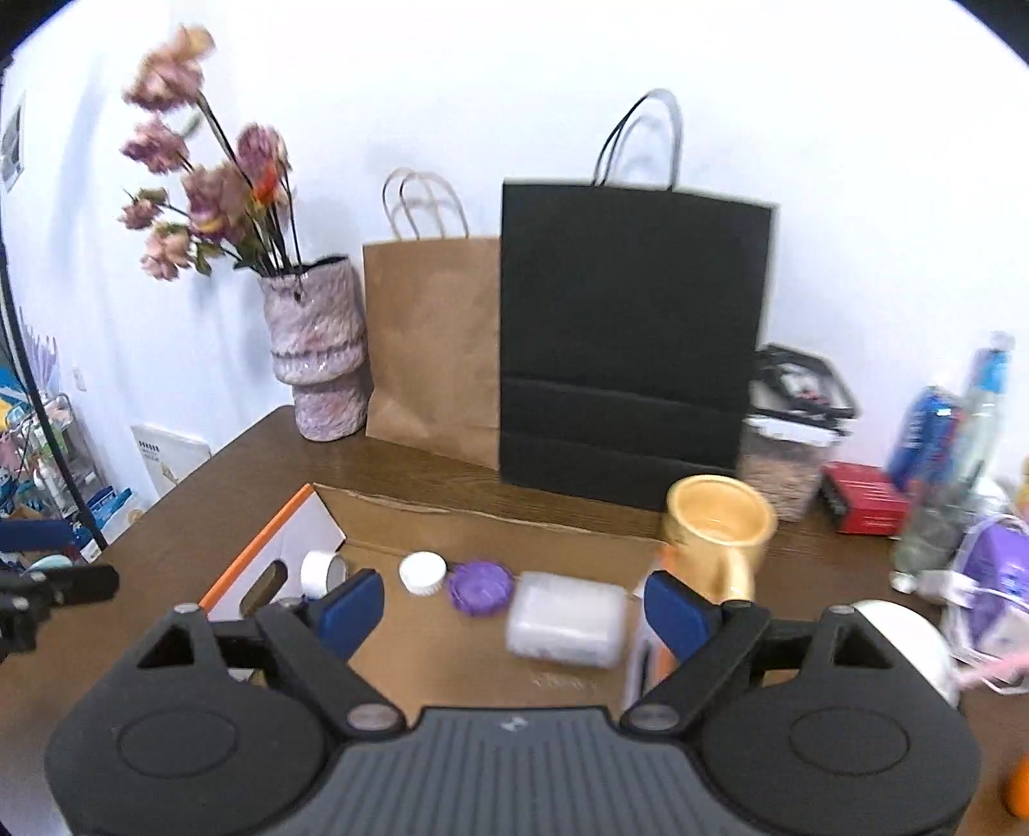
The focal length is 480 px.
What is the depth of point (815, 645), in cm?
7.0
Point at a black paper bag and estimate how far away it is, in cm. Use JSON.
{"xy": [634, 294], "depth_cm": 40.2}
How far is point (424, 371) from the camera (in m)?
0.56
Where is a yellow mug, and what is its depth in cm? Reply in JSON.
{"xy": [727, 561], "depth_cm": 34.3}
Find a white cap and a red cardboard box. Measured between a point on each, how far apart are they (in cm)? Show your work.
White cap: pixel (423, 570), depth ≈ 41.0 cm
Red cardboard box: pixel (862, 498), depth ≈ 43.8 cm
Difference across the image ≈ 47.6 cm
Depth difference = 43.8 - 41.0 = 2.8 cm
Total distance = √(difference across the image² + depth difference²) = √(47.6² + 2.8²) = 47.7 cm
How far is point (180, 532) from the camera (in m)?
0.47
